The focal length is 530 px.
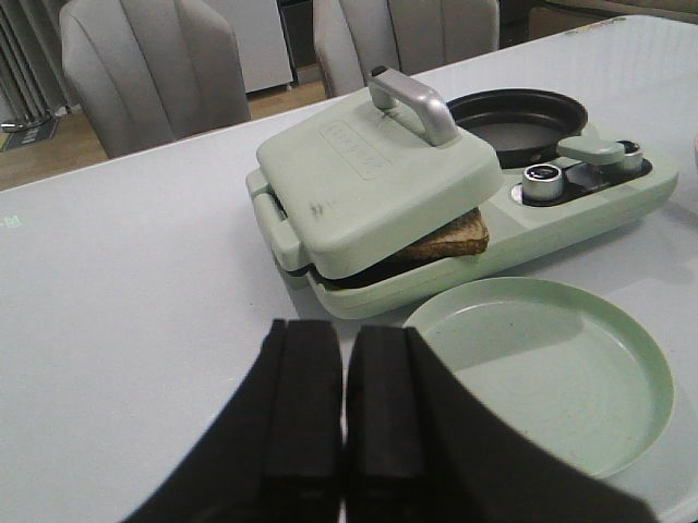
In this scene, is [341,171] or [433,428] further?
[341,171]

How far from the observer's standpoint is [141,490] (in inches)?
14.23

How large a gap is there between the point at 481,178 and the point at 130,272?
0.392 m

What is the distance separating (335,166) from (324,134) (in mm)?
73

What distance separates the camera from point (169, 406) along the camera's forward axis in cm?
41.8

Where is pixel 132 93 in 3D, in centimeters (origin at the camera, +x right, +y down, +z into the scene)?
(-64.1, -42.5, 158.7)

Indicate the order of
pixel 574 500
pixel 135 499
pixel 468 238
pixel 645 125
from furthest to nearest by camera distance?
pixel 645 125
pixel 468 238
pixel 135 499
pixel 574 500

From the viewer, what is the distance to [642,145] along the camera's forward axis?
1.706 feet

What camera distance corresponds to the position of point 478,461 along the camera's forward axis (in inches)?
2.69

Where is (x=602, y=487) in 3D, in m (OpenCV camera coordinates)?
(0.030, 0.030, 0.065)

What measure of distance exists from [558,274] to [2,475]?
18.28 inches

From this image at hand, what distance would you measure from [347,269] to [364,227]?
0.034 m

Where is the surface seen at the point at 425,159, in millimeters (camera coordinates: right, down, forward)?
(60, -62, 423)

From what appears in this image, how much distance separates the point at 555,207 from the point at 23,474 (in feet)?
1.501

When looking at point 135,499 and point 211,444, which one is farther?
point 135,499

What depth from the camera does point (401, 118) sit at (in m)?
0.497

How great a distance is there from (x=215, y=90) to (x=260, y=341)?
136.6 centimetres

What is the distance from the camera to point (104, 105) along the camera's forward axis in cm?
149.8

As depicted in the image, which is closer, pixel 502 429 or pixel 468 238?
pixel 502 429

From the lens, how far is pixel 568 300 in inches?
16.72

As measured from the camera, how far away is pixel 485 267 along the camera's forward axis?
1.444 feet

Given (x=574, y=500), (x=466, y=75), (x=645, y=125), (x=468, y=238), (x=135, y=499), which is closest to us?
(x=574, y=500)

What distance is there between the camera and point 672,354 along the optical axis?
0.384m
